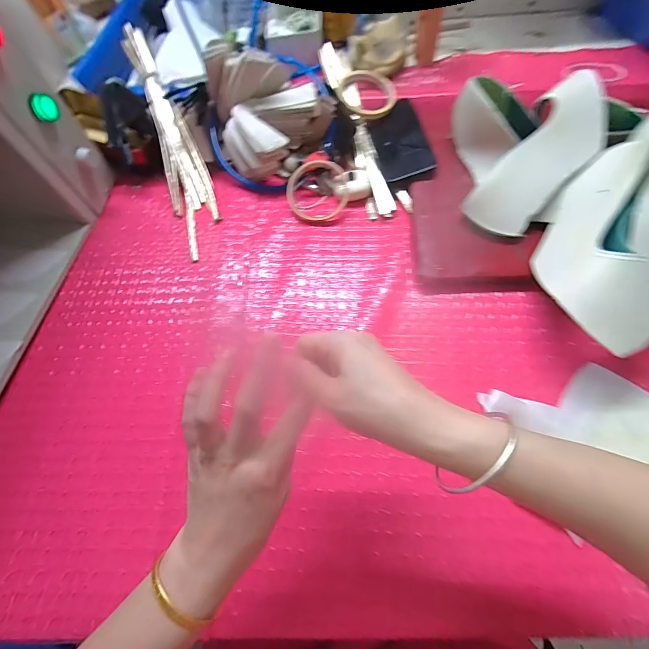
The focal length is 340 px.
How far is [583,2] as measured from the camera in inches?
23.95

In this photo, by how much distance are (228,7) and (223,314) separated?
851 millimetres

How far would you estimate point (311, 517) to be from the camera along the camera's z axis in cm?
32.1

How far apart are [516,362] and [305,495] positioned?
266 millimetres

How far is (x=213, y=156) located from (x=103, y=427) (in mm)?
400

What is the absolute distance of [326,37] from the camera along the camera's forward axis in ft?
1.927

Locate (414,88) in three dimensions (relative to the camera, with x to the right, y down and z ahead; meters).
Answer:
(0.143, -0.376, 0.535)

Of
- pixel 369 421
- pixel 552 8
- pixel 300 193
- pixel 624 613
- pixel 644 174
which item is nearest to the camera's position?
pixel 369 421

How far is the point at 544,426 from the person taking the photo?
0.332 metres

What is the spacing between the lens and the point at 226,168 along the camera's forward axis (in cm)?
50.9

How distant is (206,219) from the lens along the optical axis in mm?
495

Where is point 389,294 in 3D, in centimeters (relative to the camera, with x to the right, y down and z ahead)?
(8.1, -3.7, 42.1)

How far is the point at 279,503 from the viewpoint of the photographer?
0.714 ft

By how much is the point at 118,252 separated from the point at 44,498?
1.024ft

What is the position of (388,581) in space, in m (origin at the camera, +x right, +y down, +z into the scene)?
(0.056, 0.225, 0.295)

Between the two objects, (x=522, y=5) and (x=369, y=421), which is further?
(x=522, y=5)

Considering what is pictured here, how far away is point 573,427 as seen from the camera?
336 millimetres

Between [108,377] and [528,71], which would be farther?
[528,71]

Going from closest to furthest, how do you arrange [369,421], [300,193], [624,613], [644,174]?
1. [369,421]
2. [624,613]
3. [644,174]
4. [300,193]

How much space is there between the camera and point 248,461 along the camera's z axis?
0.202m

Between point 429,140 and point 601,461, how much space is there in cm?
47.2

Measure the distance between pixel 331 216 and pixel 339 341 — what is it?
0.316m
